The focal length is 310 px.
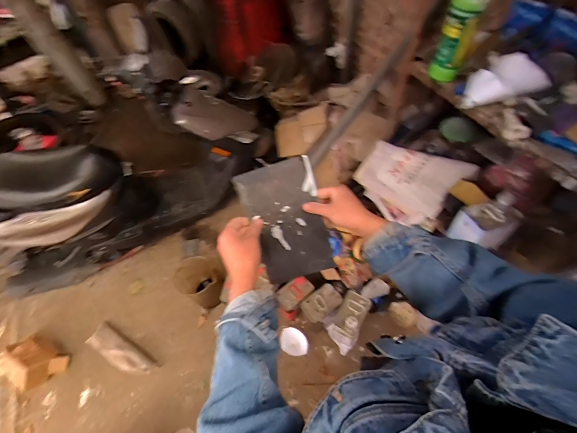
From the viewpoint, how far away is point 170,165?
2738mm

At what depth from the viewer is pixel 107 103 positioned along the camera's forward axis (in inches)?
94.15

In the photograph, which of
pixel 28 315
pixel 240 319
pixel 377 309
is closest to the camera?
pixel 240 319

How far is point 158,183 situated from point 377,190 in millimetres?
1146

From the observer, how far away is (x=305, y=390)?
138.5 cm

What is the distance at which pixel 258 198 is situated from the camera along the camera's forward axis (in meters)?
0.576

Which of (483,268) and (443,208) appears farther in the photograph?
(443,208)

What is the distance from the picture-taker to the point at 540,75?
34.48 inches

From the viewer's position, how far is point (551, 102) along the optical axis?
2.540 ft

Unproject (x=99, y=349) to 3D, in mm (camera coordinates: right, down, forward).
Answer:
(-915, 647, 1502)

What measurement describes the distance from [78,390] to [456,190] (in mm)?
1888

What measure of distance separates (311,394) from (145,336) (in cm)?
82.9

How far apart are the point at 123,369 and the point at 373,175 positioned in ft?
4.698

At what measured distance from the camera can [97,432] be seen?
135.7cm

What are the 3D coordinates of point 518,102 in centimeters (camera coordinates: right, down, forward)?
(61.9, -30.7, 83.2)

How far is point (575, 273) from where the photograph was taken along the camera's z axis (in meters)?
1.030

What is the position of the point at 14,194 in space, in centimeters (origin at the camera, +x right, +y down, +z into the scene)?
(-109.9, -8.9, 124.0)

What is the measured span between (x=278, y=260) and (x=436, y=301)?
0.282 meters

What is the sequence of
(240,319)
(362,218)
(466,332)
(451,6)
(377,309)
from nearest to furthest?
(466,332) → (240,319) → (362,218) → (451,6) → (377,309)

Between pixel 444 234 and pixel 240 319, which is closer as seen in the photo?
pixel 240 319

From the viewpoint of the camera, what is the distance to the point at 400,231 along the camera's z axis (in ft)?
1.599

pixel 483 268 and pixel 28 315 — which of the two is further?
pixel 28 315

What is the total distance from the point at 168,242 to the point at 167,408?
891mm
